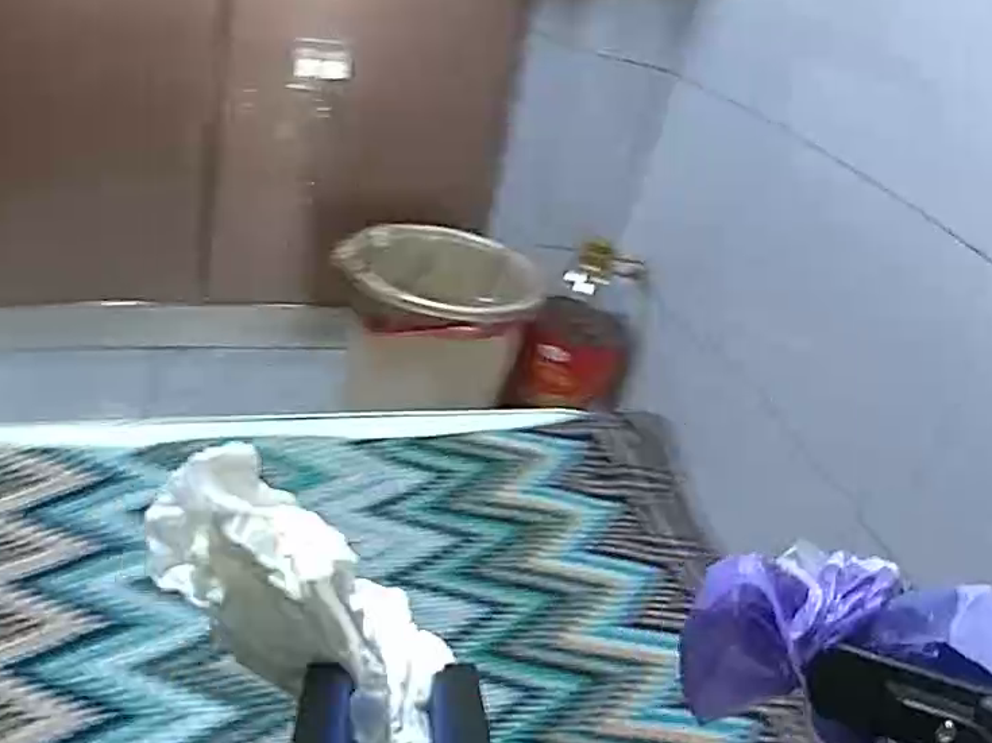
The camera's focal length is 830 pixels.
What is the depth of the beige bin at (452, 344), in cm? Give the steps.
Actual size ≈ 22.3 cm
Edges: (359, 318), (533, 313)
Size in the image = √((533 − 359)² + (318 − 313)²) = 174 px
Depth = focal length × actual size / size in the image = 830 × 22.3 / 174 = 106.4 cm
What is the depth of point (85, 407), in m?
1.184
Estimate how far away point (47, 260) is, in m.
1.190
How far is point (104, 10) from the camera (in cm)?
96.7
